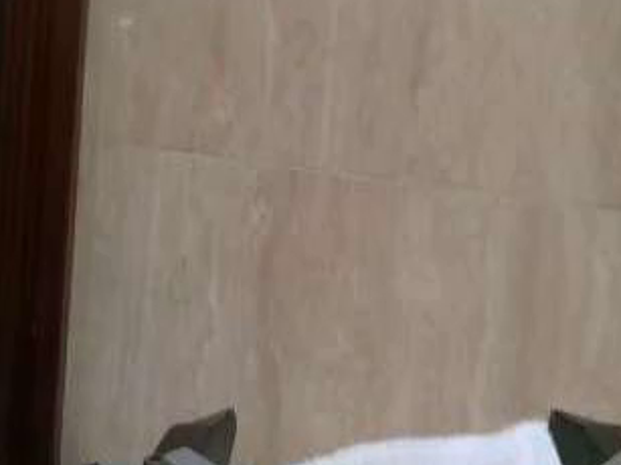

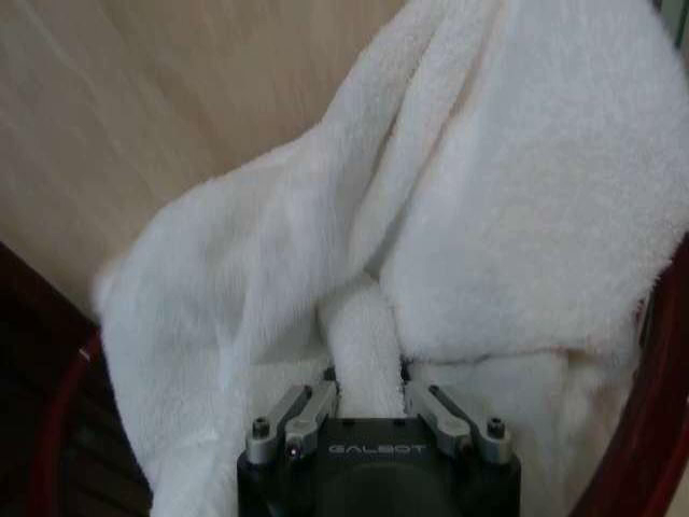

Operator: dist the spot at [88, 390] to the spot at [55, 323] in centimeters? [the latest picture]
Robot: approx. 4.4 centimetres
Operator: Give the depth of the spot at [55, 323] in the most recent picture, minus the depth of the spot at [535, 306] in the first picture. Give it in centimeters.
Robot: -25.7 centimetres
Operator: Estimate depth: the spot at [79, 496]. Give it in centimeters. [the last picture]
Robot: approx. 23.2 centimetres
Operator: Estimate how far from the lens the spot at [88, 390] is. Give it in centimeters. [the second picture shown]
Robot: approx. 26.1 centimetres
